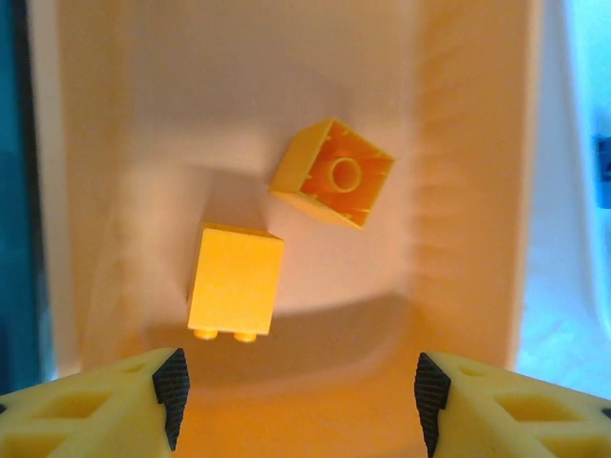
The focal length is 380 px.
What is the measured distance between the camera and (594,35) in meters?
0.23

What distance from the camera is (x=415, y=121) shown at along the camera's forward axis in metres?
0.19

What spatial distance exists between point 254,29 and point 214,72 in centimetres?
2.7

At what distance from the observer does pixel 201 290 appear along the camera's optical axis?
14.0cm

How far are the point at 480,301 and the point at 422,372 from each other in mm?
95

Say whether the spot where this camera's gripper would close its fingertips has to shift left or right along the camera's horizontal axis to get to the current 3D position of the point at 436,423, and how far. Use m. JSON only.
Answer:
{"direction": "right", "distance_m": 0.029}

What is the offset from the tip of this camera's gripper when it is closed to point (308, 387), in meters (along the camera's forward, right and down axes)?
(0.093, 0.004, 0.043)

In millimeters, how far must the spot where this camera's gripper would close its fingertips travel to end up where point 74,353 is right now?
60

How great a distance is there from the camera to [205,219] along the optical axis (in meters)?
0.17

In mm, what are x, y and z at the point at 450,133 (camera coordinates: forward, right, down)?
(179, 72, -48)

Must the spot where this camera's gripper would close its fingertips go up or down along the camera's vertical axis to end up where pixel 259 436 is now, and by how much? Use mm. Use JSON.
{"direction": "down", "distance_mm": 52}

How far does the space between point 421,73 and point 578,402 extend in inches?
6.55

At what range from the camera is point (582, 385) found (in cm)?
26.9

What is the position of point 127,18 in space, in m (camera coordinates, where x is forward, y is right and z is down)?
(0.146, -0.068, -0.084)

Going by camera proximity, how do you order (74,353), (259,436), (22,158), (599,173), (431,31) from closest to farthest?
(74,353) < (22,158) < (259,436) < (431,31) < (599,173)

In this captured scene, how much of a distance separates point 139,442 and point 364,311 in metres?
0.14

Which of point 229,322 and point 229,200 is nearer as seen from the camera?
point 229,322

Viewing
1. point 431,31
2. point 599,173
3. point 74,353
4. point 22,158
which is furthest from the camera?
point 599,173

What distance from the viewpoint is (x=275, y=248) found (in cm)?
14.6

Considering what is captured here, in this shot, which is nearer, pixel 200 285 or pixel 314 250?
pixel 200 285

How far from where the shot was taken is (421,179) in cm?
19.5

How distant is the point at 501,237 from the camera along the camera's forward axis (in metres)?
0.16

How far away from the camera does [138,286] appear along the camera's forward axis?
0.520 feet

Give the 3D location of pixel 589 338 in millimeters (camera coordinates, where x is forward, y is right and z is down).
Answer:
(267, 209, 76)

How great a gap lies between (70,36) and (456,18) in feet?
0.52

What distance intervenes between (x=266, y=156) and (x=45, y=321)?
11.4 centimetres
